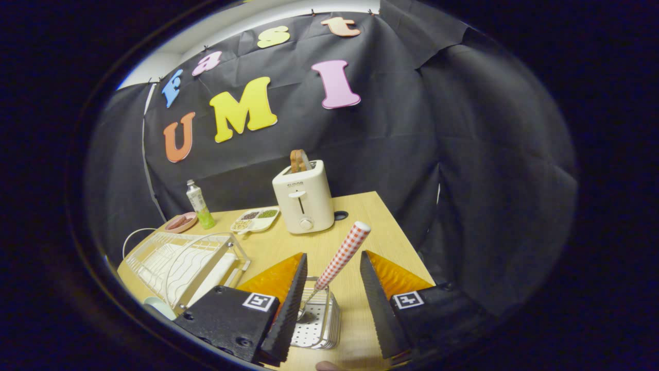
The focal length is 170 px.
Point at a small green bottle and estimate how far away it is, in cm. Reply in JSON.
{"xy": [200, 205], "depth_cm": 46.9}
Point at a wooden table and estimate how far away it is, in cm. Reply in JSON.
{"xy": [370, 216], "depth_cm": 47.4}
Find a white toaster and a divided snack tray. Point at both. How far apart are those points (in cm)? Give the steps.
White toaster: pixel (304, 203), depth ≈ 38.4 cm
Divided snack tray: pixel (256, 219), depth ≈ 51.6 cm
Gap in the image plane ≈ 21.3 cm
Depth gap = 51.6 - 38.4 = 13.2 cm
Distance = √(gap in the image plane² + depth gap²) = √(21.3² + 13.2²) = 25.1 cm
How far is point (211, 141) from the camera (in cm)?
63.3
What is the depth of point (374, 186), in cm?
76.7
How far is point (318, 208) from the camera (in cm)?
39.8
